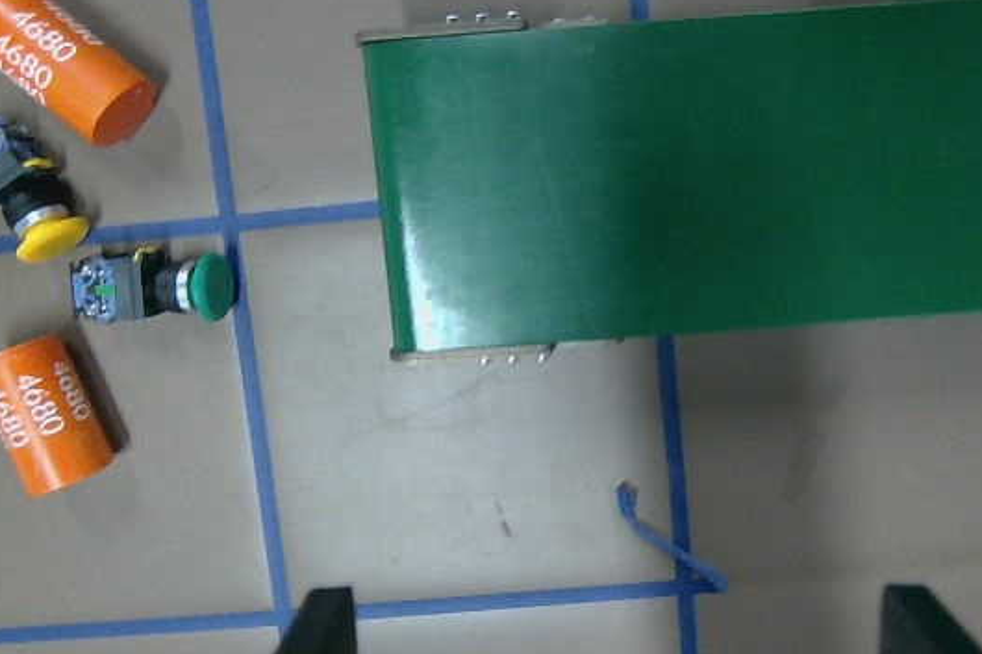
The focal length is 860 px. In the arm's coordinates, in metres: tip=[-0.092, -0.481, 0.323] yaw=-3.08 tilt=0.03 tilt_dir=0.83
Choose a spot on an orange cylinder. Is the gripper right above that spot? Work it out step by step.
Orange cylinder: pixel (21, 30)
Going straight down, the gripper lands at: (593, 339)
Gap right in the image: about -0.285 m
Gap up in the image: about 0.154 m
Image right, in the arm's axes = (cos(yaw), sin(yaw)) = (cos(-3.08), sin(-3.08)) = (-0.998, -0.062)
Image up, in the arm's axes = (-sin(yaw), cos(yaw)) = (0.062, -0.998)
Move = gap right * image right + gap up * image up = -0.285 * (-0.998, -0.062) + 0.154 * (0.062, -0.998) = (0.294, -0.136) m
Goal = tip + move = (-0.092, -0.481) + (0.294, -0.136) = (0.202, -0.617) m
Distance to move = sqrt(0.294^2 + (-0.136)^2) = 0.324 m
Lined up (within 0.02 m)? 0.324 >= 0.02, so no
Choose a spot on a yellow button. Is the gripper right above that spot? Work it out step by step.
Yellow button: pixel (45, 239)
Going straight down, the gripper lands at: (593, 339)
Gap right in the image: about -0.289 m
Gap up in the image: about 0.048 m
Image right, in the arm's axes = (cos(yaw), sin(yaw)) = (cos(-3.08), sin(-3.08)) = (-0.998, -0.062)
Image up, in the arm's axes = (-sin(yaw), cos(yaw)) = (0.062, -0.998)
Move = gap right * image right + gap up * image up = -0.289 * (-0.998, -0.062) + 0.048 * (0.062, -0.998) = (0.291, -0.030) m
Goal = tip + move = (-0.092, -0.481) + (0.291, -0.030) = (0.199, -0.511) m
Distance to move = sqrt(0.291^2 + (-0.030)^2) = 0.293 m
Lined up (within 0.02 m)? 0.293 >= 0.02, so no
